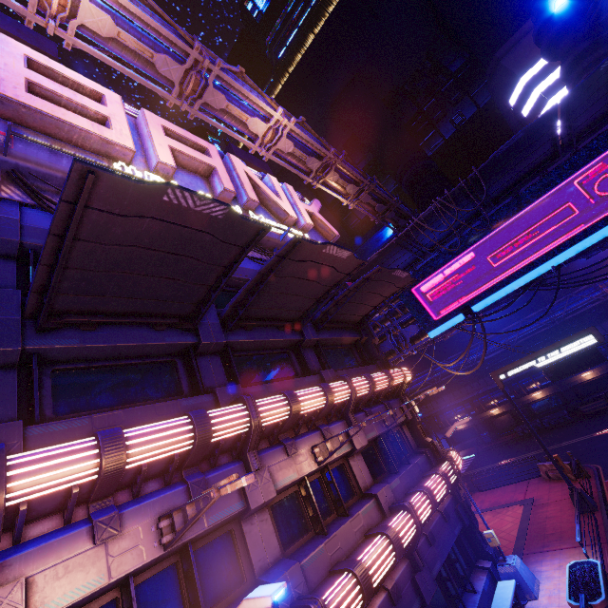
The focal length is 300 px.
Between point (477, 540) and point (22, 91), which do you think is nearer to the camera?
point (22, 91)

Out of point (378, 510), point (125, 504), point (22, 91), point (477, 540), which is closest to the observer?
point (125, 504)

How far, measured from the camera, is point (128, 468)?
596cm

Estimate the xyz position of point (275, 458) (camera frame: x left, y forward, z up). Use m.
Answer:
(0.82, 8.90, -4.52)

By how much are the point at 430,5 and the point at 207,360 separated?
272 feet

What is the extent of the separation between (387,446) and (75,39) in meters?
20.7

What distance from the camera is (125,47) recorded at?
40.9ft

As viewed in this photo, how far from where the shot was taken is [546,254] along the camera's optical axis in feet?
55.5

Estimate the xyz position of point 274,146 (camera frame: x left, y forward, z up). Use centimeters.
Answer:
(182, 1853, 958)

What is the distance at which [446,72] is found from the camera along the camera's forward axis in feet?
212

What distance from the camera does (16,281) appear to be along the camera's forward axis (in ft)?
24.7

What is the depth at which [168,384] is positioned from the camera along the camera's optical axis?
8.80m

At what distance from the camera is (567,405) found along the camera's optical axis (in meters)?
33.2

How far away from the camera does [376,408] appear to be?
1392 centimetres

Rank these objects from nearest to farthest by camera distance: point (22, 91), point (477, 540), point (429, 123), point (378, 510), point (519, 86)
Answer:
point (22, 91) → point (378, 510) → point (477, 540) → point (519, 86) → point (429, 123)

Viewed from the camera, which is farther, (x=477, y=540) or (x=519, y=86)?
(x=519, y=86)

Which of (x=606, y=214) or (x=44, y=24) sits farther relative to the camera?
(x=606, y=214)

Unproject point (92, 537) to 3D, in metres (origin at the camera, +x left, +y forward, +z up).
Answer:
(3.80, 5.46, -4.19)

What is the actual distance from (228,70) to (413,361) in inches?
1825

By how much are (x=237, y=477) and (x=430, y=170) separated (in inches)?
2643

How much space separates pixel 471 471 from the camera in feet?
97.3

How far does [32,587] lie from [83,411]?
315 centimetres

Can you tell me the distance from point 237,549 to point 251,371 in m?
5.12
